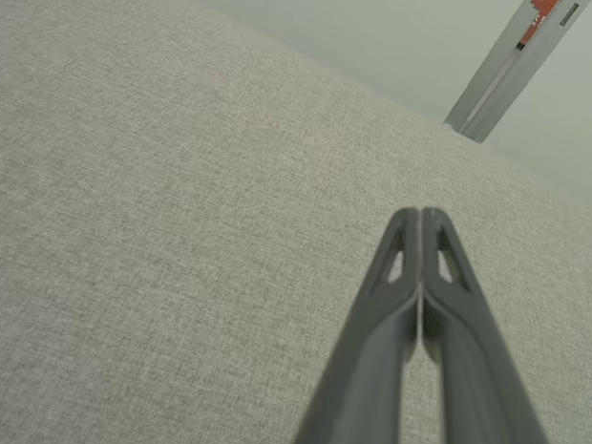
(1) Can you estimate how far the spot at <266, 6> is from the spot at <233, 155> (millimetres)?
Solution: 515
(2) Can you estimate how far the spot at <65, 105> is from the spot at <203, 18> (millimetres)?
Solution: 183
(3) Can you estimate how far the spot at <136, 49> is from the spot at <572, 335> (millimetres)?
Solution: 339
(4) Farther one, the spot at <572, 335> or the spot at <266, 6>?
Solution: spot at <266, 6>
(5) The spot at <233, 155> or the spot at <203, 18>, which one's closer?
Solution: spot at <233, 155>
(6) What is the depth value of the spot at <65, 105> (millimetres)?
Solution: 269
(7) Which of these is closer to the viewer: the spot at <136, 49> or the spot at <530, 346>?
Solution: spot at <530, 346>
